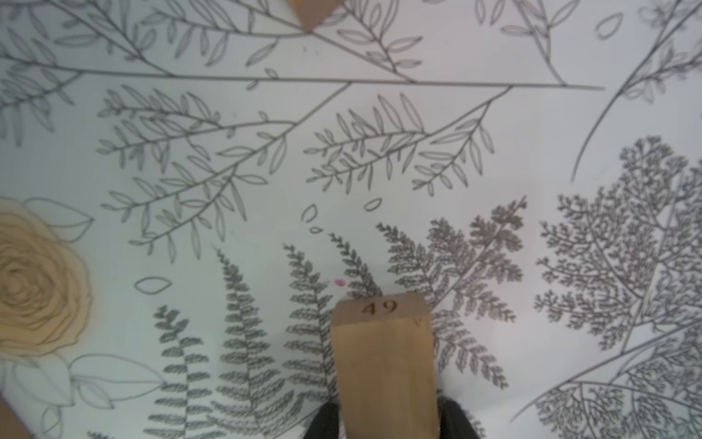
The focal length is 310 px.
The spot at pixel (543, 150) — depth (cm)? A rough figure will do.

8

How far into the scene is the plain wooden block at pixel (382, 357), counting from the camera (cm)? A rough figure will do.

8

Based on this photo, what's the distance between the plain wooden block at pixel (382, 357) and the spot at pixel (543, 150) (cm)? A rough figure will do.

7

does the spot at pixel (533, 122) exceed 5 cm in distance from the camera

yes

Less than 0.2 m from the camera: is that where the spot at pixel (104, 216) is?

yes

